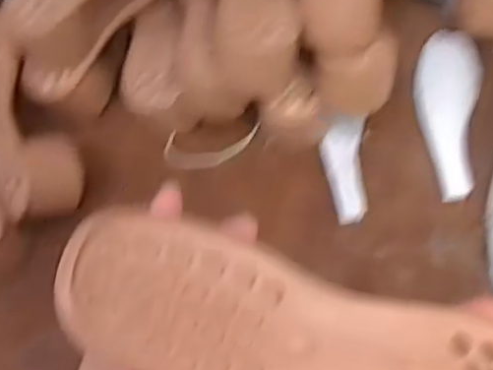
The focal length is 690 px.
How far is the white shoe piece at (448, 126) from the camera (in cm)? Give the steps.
Opposite edges: (457, 31), (444, 202)
Physical size ≈ 15.7 cm
Apparent size = √((457 − 444)² + (202 − 31)²) = 171 px
Distance = focal length × physical size ÷ apparent size = 690 × 15.7 ÷ 171 = 63.4 cm
